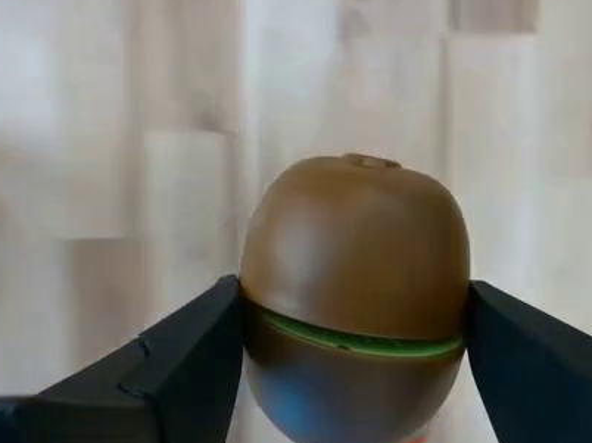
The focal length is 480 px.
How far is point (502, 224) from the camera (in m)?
0.22
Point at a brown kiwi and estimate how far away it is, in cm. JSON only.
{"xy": [355, 267], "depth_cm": 9.3}
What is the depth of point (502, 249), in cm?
21.7
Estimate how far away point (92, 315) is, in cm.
22.7
